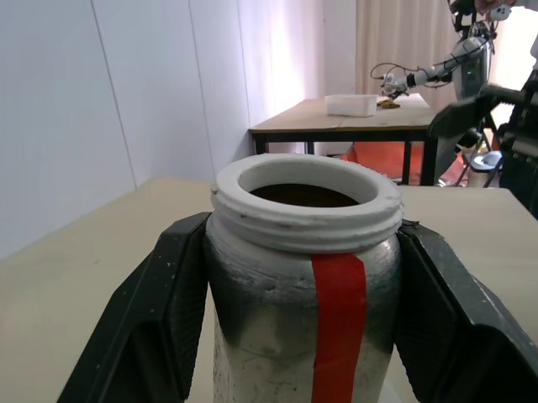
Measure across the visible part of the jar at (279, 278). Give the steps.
Physical size ≈ 4.4 cm
Edges: (208, 278), (401, 278)
Size in pixels = 401 − 208 = 193 px
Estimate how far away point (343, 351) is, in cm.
7.1
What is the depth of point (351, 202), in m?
0.086
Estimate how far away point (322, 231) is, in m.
0.062
